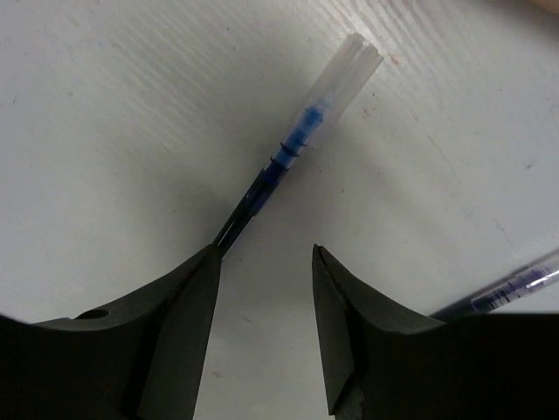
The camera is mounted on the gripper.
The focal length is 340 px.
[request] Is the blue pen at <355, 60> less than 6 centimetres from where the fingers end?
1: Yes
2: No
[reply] 2
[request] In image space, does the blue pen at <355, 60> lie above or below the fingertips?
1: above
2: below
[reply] 1
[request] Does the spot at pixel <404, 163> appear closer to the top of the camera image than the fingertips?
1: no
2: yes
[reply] 2
